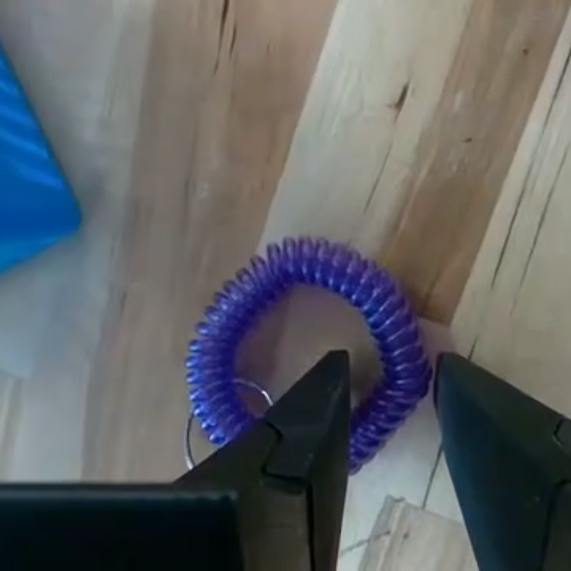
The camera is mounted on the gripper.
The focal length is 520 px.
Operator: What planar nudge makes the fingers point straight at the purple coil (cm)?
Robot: left by 1.6 and up by 2.7
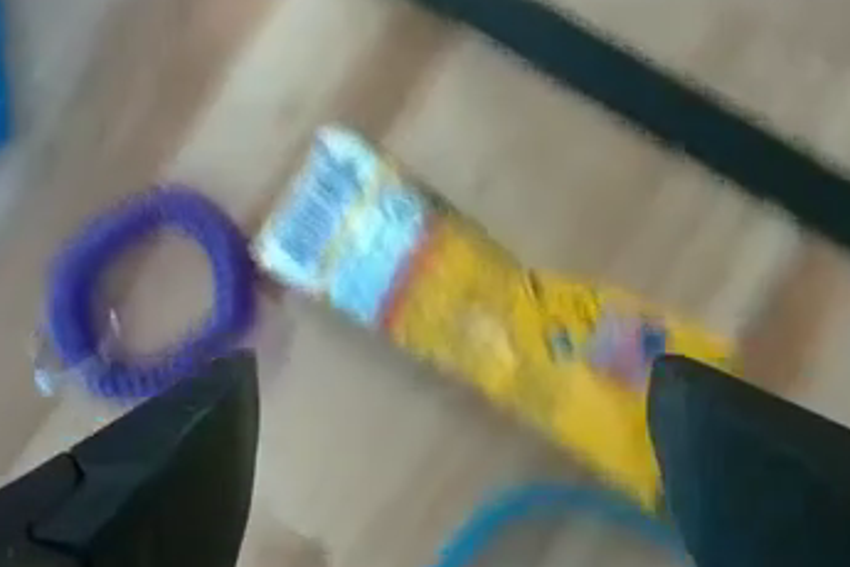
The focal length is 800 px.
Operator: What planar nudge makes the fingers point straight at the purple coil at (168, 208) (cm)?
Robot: left by 6.0 and up by 0.0
